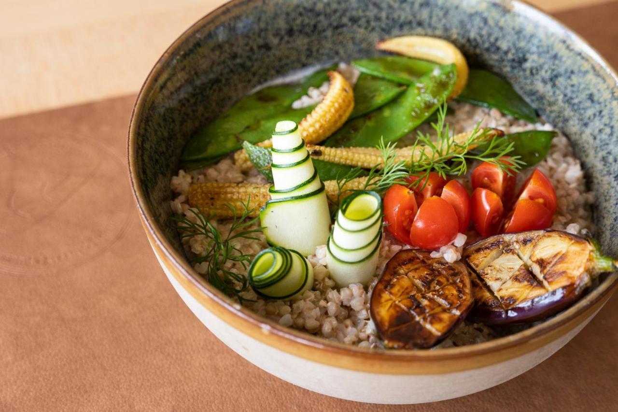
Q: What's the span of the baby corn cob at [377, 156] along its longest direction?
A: 75 millimeters
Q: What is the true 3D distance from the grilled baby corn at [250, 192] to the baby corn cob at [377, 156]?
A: 52 millimeters
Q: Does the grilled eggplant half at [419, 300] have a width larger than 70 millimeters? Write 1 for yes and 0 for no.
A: 0
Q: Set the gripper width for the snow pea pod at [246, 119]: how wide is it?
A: 19 millimeters
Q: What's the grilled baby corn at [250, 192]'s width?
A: 13 millimeters
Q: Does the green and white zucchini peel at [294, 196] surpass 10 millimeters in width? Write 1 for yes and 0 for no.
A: 1
